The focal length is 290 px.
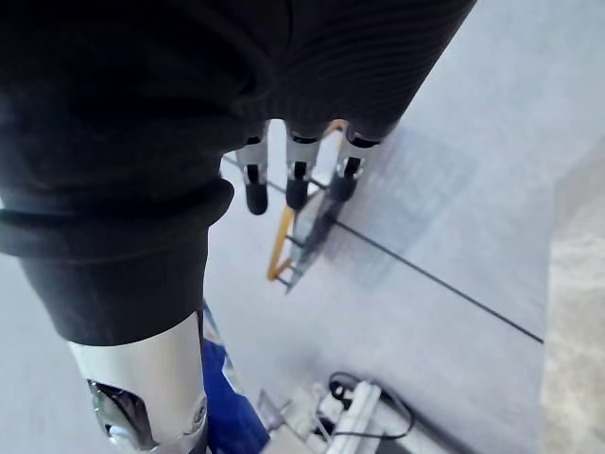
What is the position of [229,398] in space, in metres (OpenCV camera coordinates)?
(-0.028, 0.069, 0.123)

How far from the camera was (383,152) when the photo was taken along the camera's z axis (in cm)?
40.2

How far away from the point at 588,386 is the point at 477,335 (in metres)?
0.458

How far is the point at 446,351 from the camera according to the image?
0.583m

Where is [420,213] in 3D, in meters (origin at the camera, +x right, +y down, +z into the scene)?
(0.188, -0.036, 0.426)

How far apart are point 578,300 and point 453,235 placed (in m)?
0.280

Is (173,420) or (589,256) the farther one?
(589,256)

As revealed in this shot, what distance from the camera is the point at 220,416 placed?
4.71 inches

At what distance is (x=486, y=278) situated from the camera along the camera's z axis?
16.76 inches

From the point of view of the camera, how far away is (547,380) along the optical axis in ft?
0.460

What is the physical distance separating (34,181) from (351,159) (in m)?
0.117

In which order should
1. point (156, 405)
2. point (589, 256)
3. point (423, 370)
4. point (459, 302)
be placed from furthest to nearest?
point (423, 370) → point (459, 302) → point (589, 256) → point (156, 405)

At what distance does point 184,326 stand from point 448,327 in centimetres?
58.3

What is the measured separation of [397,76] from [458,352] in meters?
0.636

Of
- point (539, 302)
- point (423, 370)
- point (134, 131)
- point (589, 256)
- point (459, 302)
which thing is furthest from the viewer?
point (423, 370)

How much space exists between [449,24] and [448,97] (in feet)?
1.031

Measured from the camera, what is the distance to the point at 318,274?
2.273 ft

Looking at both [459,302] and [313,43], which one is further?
[459,302]

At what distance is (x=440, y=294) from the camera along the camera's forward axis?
50.2cm

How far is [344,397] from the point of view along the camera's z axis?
0.745 m

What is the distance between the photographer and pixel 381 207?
46.3cm

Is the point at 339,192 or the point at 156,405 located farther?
the point at 339,192

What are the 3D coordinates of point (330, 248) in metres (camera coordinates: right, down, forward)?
(0.076, 0.022, 0.604)
